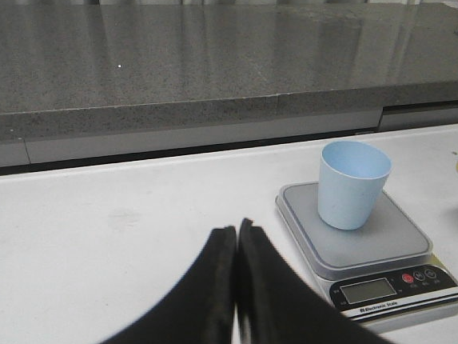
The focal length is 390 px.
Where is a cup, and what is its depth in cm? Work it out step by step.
Pixel: (356, 168)
Edges: (328, 223), (364, 143)
Apparent size = sqrt((364 - 328)^2 + (223 - 143)^2) = 88 px
Real size ≈ 10.0 cm
Distance = focal length * real size / apparent size = 390 * 10.0 / 88 = 44.3 cm
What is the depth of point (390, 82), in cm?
68.0
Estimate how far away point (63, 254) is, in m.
0.45
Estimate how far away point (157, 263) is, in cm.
44.2
